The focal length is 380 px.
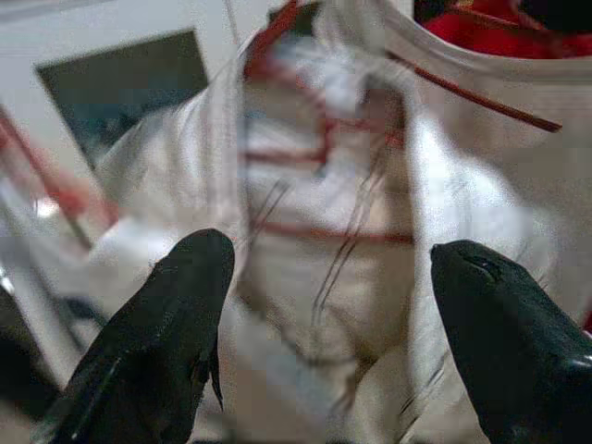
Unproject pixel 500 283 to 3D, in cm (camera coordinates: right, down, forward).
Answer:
(4.0, 1.2, 7.3)

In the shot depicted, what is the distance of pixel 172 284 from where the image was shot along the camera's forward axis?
0.073m

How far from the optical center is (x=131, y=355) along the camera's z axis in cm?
5.9

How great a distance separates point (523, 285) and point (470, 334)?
16 mm

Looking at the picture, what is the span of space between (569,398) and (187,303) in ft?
0.214

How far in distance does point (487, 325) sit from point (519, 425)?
18 mm

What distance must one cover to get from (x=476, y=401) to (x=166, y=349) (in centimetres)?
6.3

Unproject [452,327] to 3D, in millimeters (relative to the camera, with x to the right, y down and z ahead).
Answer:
(37, 26, 91)

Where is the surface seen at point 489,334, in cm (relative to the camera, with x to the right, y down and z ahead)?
(3.7, 2.2, 7.3)

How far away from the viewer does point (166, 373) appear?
64mm

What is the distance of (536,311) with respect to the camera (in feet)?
0.216

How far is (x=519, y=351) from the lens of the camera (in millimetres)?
65

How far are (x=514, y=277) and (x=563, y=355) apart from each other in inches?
0.74

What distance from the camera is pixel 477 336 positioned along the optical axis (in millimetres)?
77

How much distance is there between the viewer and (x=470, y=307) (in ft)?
0.262

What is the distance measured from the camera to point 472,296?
0.259ft

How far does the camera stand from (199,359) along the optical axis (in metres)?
0.077

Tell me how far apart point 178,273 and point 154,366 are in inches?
0.78
